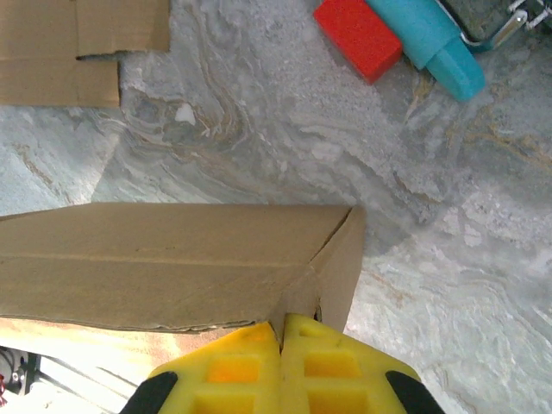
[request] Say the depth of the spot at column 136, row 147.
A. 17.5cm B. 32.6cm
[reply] B
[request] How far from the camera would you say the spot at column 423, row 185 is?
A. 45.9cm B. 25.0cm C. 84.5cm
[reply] B
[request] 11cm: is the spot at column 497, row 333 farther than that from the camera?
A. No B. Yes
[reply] B
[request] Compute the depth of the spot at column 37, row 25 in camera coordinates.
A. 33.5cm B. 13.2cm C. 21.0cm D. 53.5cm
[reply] A
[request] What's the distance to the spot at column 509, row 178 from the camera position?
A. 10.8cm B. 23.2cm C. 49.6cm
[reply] B
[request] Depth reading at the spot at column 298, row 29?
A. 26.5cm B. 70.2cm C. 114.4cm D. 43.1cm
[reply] A
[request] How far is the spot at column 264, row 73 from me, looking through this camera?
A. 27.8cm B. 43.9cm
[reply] A
